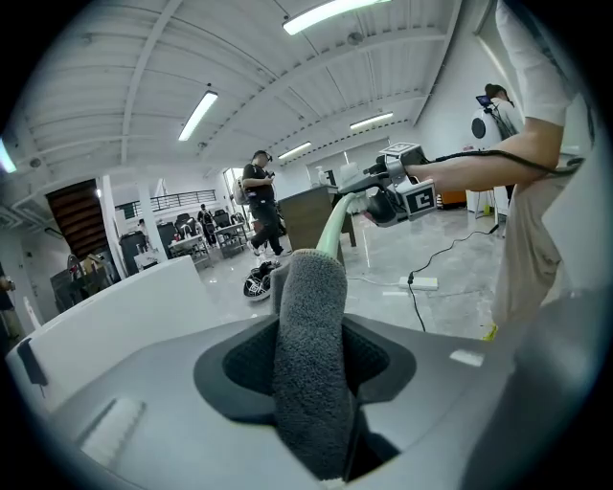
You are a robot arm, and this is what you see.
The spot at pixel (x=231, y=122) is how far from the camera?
7.1 ft.
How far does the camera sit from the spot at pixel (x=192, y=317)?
1.6 ft.
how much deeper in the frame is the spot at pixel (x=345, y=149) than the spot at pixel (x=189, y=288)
13.5 ft.
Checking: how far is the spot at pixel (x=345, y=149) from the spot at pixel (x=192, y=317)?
19.3 ft.
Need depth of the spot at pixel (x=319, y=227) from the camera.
3.9 ft.
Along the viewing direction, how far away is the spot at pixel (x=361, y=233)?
7.8 ft.
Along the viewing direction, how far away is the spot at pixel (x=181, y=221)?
9.2 ft.
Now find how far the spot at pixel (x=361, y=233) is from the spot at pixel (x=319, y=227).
4.8 ft.
